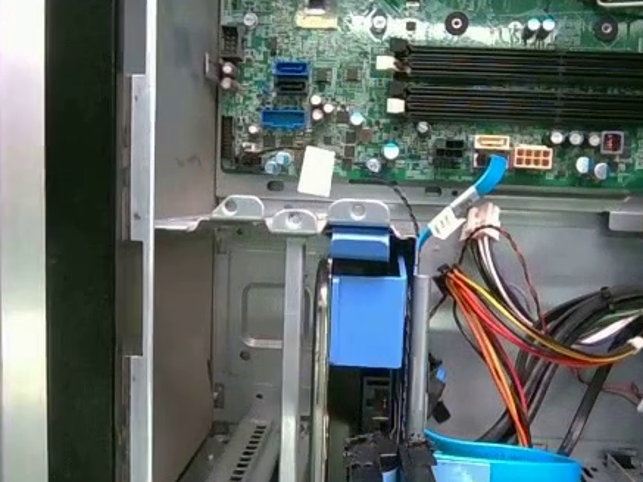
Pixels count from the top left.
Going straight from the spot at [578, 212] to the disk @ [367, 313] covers nineteen centimetres.
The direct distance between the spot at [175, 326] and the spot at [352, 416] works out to eleven centimetres.
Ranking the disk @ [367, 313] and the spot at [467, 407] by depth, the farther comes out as the spot at [467, 407].
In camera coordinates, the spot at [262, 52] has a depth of thirty-one centimetres.
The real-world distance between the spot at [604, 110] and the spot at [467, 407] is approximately eighteen centimetres.
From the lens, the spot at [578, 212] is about thirty-one centimetres away.
